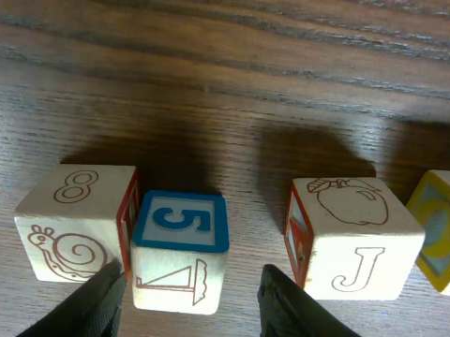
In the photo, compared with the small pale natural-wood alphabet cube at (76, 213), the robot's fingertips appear lower.
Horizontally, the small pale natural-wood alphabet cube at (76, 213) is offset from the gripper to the left.
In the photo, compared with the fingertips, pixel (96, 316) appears lower.
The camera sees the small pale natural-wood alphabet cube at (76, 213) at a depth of 9 cm.
